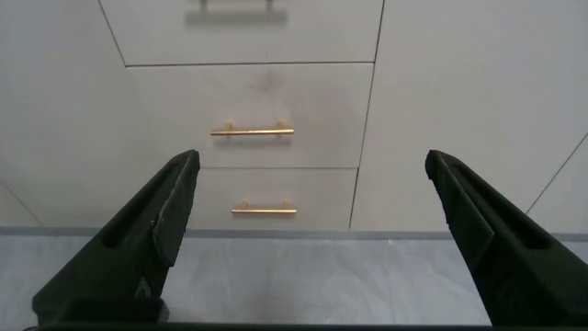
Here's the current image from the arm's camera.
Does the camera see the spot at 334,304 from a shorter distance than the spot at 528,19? no
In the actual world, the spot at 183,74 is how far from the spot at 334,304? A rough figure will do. I'd say 62 centimetres.
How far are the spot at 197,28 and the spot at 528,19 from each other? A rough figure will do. Around 48 centimetres.
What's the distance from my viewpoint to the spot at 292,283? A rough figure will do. Approximately 77 centimetres.
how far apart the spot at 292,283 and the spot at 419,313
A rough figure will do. My estimate is 31 centimetres.
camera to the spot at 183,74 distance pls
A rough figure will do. 51 centimetres or so.
